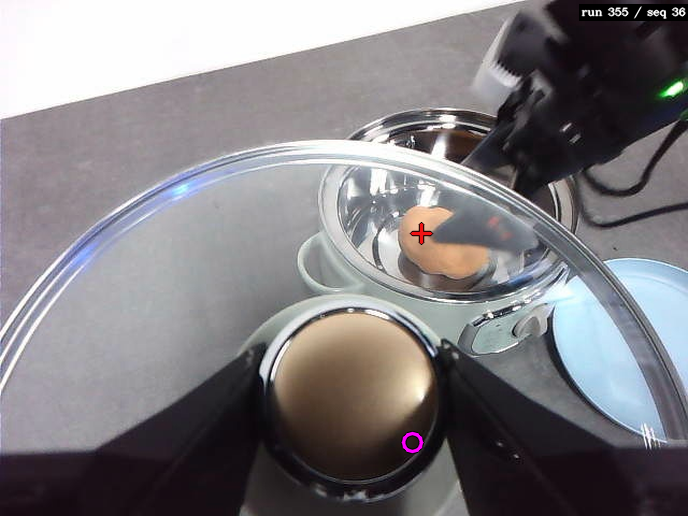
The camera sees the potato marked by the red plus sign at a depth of 471 mm.
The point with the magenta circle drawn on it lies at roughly 104 mm from the camera.
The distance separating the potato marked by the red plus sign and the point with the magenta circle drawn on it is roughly 377 mm.
